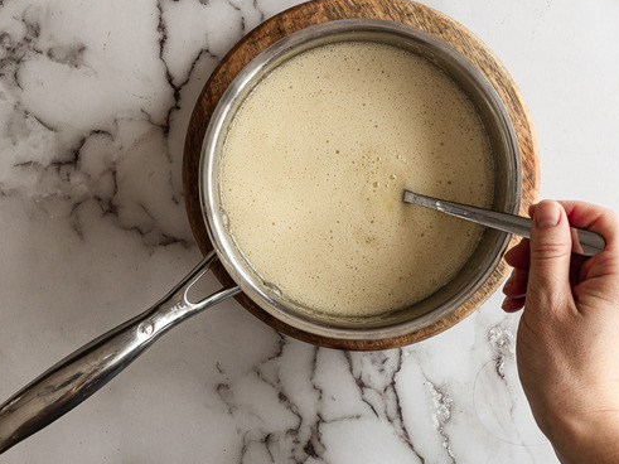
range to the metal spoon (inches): 19.2
